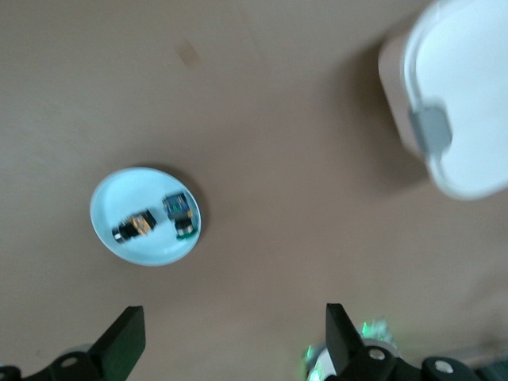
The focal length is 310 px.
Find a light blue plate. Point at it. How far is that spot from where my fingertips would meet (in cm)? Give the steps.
Where the fingertips would meet: pixel (237, 310), depth ≈ 16.4 cm
Light blue plate: pixel (131, 190), depth ≈ 52.0 cm
Ahead = object depth − fingertip depth = 52.0 − 16.4 = 35.6 cm
Right of the fingertips ≈ -20.2 cm
Down from the fingertips ≈ -6.8 cm
Straight-line distance = √(ahead² + right² + down²) = √(35.6² + (-20.2)² + (-6.8)²) = 41.5 cm
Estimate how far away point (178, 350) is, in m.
0.67
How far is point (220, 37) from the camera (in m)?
0.44
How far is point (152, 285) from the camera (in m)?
0.60
